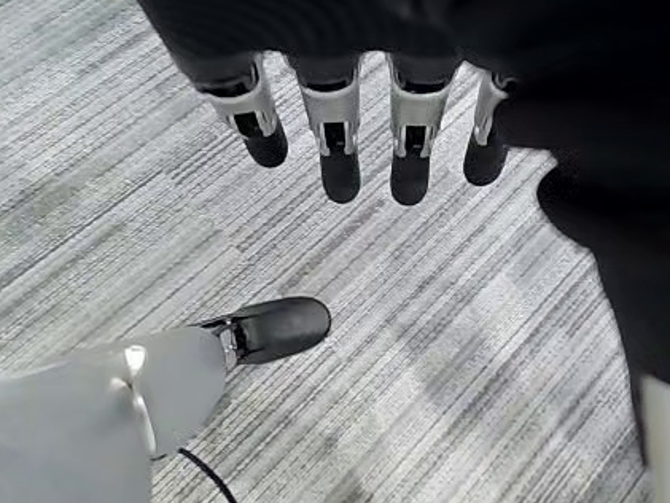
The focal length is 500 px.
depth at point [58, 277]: 21 inches
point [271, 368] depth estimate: 21 inches
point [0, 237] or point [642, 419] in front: point [642, 419]
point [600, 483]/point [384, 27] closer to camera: point [384, 27]
